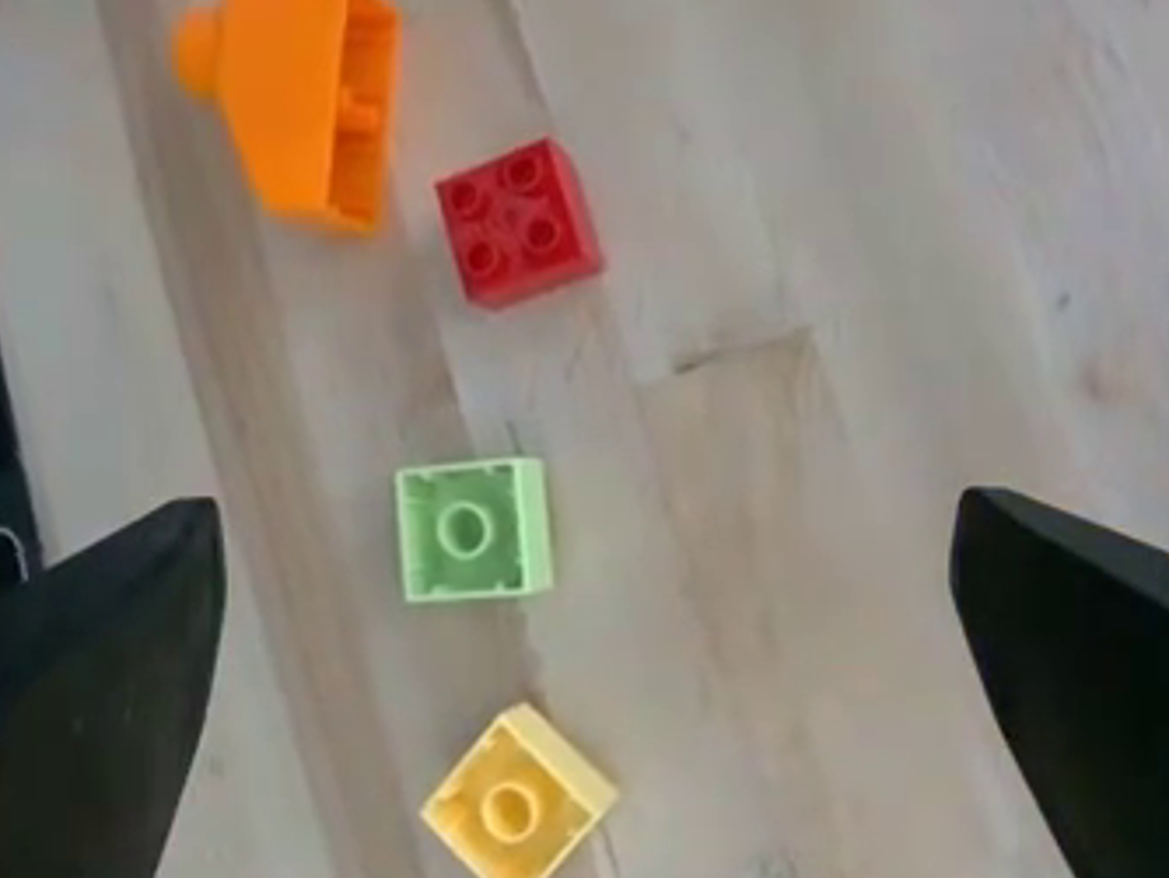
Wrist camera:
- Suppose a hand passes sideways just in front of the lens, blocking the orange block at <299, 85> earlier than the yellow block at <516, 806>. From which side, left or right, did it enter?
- Left.
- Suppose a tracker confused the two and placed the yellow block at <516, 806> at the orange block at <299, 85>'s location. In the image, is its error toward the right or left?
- Left.
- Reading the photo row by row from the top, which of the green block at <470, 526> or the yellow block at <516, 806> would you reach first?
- The green block.
